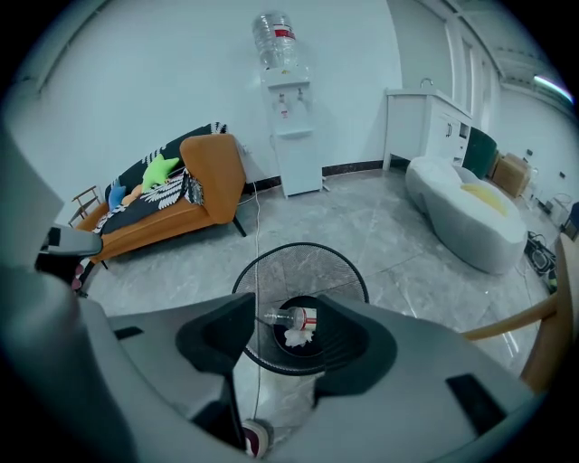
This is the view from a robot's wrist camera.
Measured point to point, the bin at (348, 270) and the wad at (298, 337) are 25.4 cm apart.
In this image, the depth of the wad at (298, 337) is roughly 32.4 cm.
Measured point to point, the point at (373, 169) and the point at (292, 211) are 108.1 cm apart.
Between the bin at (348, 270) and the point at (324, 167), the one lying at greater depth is the point at (324, 167).
